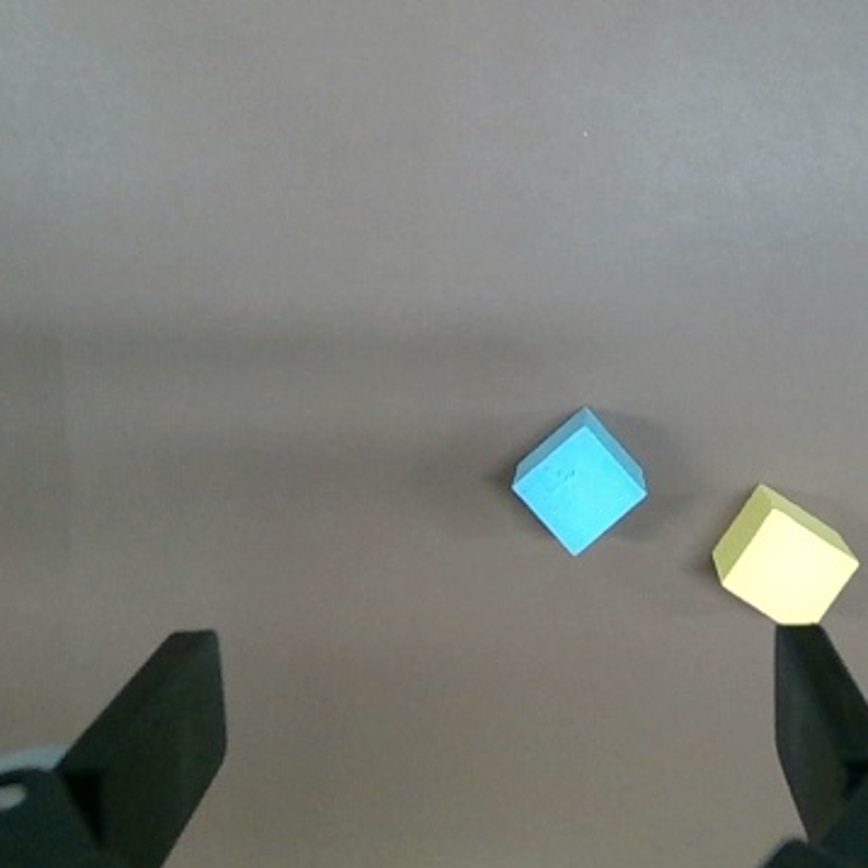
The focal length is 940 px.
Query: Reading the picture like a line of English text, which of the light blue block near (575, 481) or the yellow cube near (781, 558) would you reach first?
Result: the light blue block
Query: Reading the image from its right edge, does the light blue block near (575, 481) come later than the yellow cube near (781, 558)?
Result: yes
